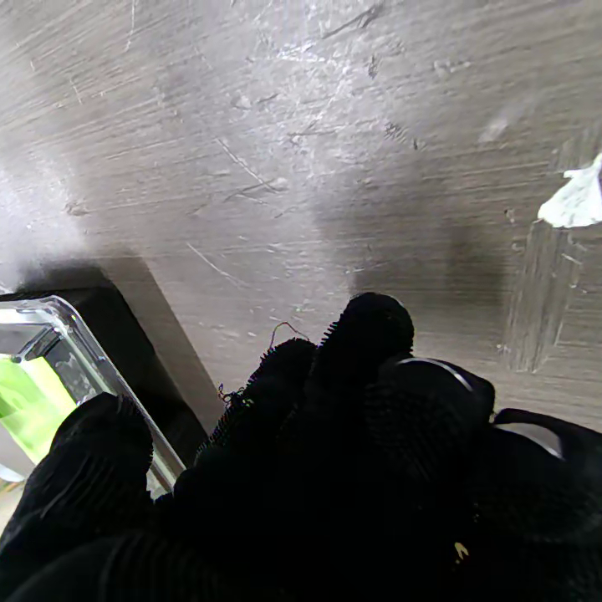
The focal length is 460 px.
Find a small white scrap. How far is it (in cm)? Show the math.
Location: (574, 210)
Opposite edges: (570, 169), (574, 227)
Apparent span = √((574 - 570)² + (227 - 169)²) = 58 px
Real span ≈ 1.3 cm
Distance from the camera = focal length × real span / apparent span = 460 × 1.3 / 58 = 10.3 cm
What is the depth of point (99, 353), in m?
0.222
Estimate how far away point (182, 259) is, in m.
0.186
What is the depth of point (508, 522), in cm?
8.1
